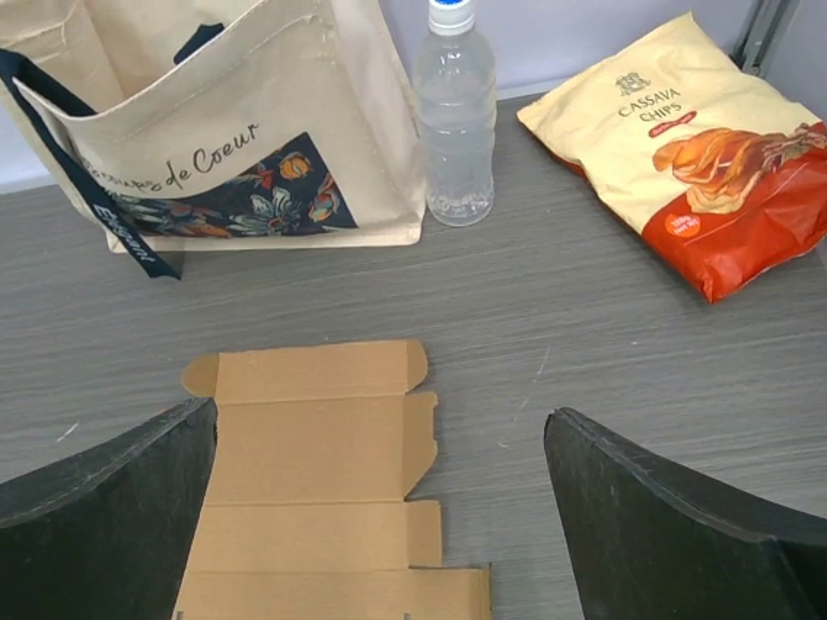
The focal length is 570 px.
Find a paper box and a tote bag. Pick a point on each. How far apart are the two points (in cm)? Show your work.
Paper box: pixel (304, 604), depth ≈ 41.8 cm
Tote bag: pixel (203, 124), depth ≈ 38.3 cm
Difference across the image ≈ 34.5 cm
Depth difference = 41.8 − 38.3 = 3.5 cm
Straight-line distance = √(difference across the image² + depth difference²) = √(34.5² + 3.5²) = 34.7 cm
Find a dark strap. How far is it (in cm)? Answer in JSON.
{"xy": [9, 64], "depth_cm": 36.4}
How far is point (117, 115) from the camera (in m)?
0.348
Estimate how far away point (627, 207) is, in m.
0.495
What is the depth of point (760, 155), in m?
0.479
